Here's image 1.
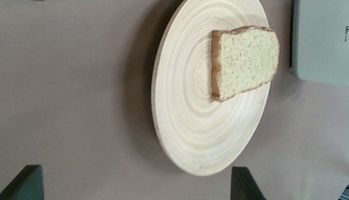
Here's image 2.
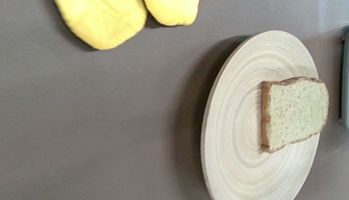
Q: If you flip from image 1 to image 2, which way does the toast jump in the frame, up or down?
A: down
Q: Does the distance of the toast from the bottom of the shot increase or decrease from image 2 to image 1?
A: increase
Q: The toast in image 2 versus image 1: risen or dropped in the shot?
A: dropped
